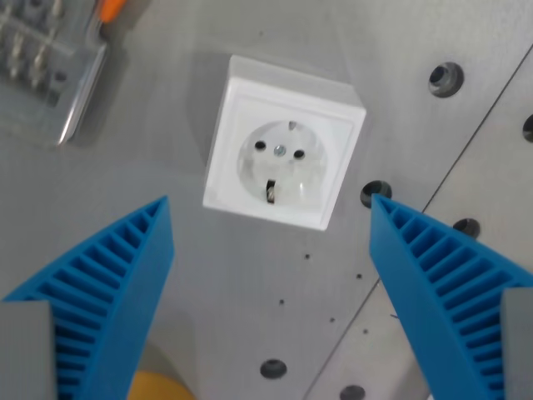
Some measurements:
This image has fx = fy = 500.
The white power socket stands 0.051 meters high.
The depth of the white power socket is 0.235 meters.
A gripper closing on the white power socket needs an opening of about 0.060 meters.
